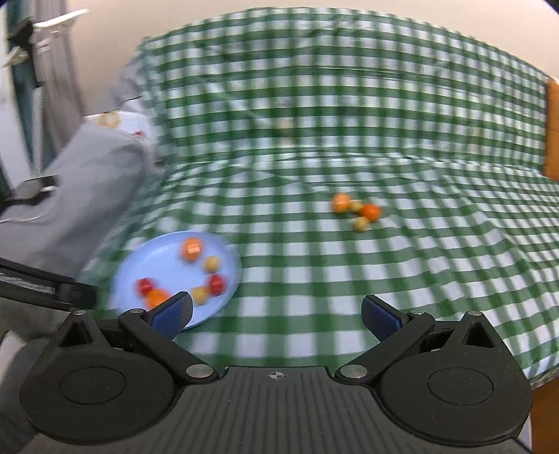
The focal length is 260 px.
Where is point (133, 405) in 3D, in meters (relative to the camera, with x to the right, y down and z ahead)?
(-0.030, 0.036, 0.040)

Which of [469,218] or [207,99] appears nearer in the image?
[469,218]

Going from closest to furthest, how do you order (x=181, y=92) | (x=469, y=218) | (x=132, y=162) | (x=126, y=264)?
(x=126, y=264) → (x=469, y=218) → (x=132, y=162) → (x=181, y=92)

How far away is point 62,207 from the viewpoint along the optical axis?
33.8cm

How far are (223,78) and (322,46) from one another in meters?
0.28

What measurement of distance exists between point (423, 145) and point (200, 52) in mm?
702

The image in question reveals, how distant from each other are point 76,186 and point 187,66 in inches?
17.59

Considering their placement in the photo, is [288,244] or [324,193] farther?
[324,193]

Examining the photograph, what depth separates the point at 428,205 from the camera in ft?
1.64

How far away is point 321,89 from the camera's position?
619 millimetres

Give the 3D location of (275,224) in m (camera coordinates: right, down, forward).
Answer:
(-0.005, -0.017, 0.485)

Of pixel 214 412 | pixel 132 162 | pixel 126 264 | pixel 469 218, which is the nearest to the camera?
pixel 214 412

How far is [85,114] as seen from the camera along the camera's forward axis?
809mm

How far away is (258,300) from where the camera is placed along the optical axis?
1.159 feet

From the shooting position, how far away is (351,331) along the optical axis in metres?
0.31

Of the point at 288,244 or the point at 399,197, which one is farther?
the point at 399,197

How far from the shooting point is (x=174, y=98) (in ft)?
2.04

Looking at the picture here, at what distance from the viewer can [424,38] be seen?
0.51 m

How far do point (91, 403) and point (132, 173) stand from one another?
625mm

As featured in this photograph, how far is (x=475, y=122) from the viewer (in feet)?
1.96

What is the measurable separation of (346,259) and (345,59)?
0.54 metres

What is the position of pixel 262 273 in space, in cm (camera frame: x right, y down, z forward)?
(-2.4, 6.0, 39.2)

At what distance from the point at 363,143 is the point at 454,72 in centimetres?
39.6
